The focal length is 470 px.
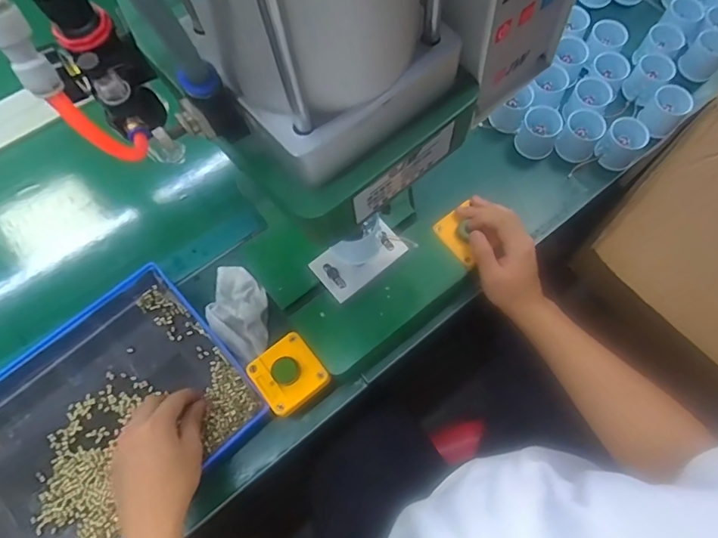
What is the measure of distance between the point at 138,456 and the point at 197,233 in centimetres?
30.6

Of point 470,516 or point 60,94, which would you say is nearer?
point 60,94

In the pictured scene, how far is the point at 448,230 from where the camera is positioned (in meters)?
0.556

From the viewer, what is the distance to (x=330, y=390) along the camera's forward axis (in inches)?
22.12

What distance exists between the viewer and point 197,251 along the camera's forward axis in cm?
65.2

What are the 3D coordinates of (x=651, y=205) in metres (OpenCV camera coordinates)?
(0.409, -0.089, 0.624)

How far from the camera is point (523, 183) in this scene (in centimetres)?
64.4

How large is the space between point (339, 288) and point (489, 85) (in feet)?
0.961

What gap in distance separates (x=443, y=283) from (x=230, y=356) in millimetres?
260

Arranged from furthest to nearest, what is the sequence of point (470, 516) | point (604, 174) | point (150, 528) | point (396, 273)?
1. point (604, 174)
2. point (396, 273)
3. point (150, 528)
4. point (470, 516)

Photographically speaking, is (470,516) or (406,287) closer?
(470,516)

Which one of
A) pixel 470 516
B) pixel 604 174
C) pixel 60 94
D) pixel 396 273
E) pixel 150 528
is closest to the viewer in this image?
pixel 60 94

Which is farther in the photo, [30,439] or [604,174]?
[604,174]

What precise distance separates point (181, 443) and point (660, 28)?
86.5cm

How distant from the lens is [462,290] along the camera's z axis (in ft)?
1.808

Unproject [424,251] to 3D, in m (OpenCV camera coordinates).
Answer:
(0.078, -0.021, 0.547)

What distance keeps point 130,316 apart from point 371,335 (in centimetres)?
30.4

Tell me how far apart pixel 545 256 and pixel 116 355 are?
2.345 feet

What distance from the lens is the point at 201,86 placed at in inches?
8.77

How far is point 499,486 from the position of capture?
0.432 m

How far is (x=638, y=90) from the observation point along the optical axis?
0.662 m

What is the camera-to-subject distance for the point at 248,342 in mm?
575

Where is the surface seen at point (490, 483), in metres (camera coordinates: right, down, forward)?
(0.130, 0.212, 0.455)
